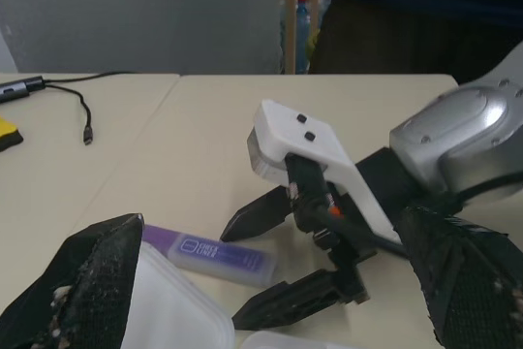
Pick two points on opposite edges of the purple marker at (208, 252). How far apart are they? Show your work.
Physical size ~ 2.6 cm
Edge pixels: (203, 273), (211, 240)
Size in the image = sqrt((211 - 203)**2 + (273 - 240)**2) = 34 px
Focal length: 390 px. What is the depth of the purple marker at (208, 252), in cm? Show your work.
Distance = focal length * physical size / size in the image = 390 * 2.6 / 34 = 29.8 cm
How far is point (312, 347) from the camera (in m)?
0.237
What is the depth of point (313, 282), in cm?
21.3
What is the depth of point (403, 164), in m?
0.222
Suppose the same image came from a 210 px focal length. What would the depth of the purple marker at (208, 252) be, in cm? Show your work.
Distance = focal length * physical size / size in the image = 210 * 2.6 / 34 = 16.1 cm
